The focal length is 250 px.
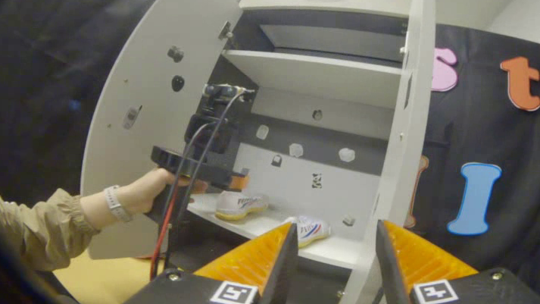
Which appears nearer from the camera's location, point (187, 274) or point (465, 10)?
point (187, 274)

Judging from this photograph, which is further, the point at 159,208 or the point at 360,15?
the point at 360,15

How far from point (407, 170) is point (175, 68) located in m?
0.52

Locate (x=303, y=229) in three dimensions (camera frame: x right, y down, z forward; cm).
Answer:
(6.1, 18.6, 48.7)

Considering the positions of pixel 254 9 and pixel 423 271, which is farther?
pixel 254 9

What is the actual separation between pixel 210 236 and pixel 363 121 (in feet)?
2.19

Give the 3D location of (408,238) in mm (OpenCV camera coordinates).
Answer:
(70, 56, 108)

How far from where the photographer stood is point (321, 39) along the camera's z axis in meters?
0.66

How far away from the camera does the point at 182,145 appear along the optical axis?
1.941 feet

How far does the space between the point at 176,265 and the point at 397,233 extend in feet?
2.00

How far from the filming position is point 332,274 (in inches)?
25.39

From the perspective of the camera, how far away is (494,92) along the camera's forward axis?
1.858 ft

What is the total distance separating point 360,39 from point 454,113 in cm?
46.8

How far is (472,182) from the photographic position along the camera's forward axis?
0.59 m

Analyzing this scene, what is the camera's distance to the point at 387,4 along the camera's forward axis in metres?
0.40

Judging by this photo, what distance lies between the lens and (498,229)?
19.98 inches

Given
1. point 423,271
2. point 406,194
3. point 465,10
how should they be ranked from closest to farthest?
point 423,271, point 406,194, point 465,10

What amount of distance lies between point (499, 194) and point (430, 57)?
0.78 metres

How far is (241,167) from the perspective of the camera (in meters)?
0.83

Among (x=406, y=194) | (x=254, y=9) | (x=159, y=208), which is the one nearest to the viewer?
(x=406, y=194)

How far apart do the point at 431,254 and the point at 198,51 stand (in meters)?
0.61

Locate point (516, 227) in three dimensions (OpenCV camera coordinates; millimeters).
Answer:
(799, 354, 465)

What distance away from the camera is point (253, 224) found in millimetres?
557
